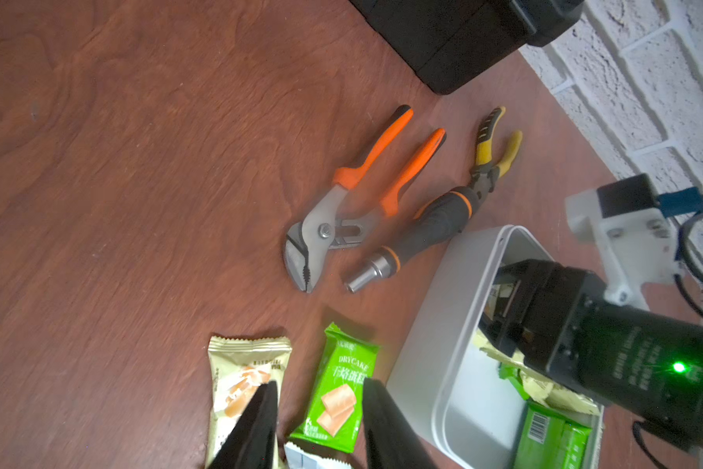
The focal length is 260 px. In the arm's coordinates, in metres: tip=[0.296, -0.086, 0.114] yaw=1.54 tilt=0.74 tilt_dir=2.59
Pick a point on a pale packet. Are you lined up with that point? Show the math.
Pale packet: at (238, 373)
Spot straight below the gripper: (266, 337)
Gap right in the image ~ -0.019 m
Gap up in the image ~ -0.018 m
Image right, in the arm's axes = (cos(yaw), sin(yaw)) = (cos(1.54), sin(1.54)) = (0.031, 1.000)
Image up, in the arm's axes = (-sin(yaw), cos(yaw)) = (-1.000, 0.031)
Move = gap right * image right + gap up * image up = -0.019 * (0.031, 1.000) + (-0.018) * (-1.000, 0.031) = (0.017, -0.020) m
New position = tip + move = (0.296, -0.086) + (0.017, -0.020) = (0.313, -0.106) m
Length of the move = sqrt(0.017**2 + (-0.020)**2) = 0.026 m
Lined up (within 0.02 m)? 0.026 >= 0.02, so no
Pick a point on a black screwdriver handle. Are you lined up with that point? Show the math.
Black screwdriver handle: at (432, 227)
Spot straight below the gripper: (266, 337)
Gap right in the image ~ 0.136 m
Gap up in the image ~ 0.078 m
Image right, in the arm's axes = (cos(yaw), sin(yaw)) = (cos(1.54), sin(1.54)) = (0.031, 1.000)
Image up, in the arm's axes = (-sin(yaw), cos(yaw)) = (-1.000, 0.031)
Move = gap right * image right + gap up * image up = 0.136 * (0.031, 1.000) + 0.078 * (-1.000, 0.031) = (-0.074, 0.138) m
New position = tip + move = (0.296, -0.086) + (-0.074, 0.138) = (0.222, 0.052) m
Length of the move = sqrt((-0.074)**2 + 0.138**2) = 0.157 m
Lined up (within 0.02 m)? 0.157 >= 0.02, so no
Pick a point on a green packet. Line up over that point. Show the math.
Green packet: at (335, 385)
Spot straight below the gripper: (266, 337)
Gap right in the image ~ 0.048 m
Gap up in the image ~ -0.034 m
Image right, in the arm's axes = (cos(yaw), sin(yaw)) = (cos(1.54), sin(1.54)) = (0.031, 1.000)
Image up, in the arm's axes = (-sin(yaw), cos(yaw)) = (-1.000, 0.031)
Move = gap right * image right + gap up * image up = 0.048 * (0.031, 1.000) + (-0.034) * (-1.000, 0.031) = (0.035, 0.047) m
New position = tip + move = (0.296, -0.086) + (0.035, 0.047) = (0.331, -0.039) m
Length of the move = sqrt(0.035**2 + 0.047**2) = 0.059 m
Already lined up (within 0.02 m)? 0.059 >= 0.02, so no
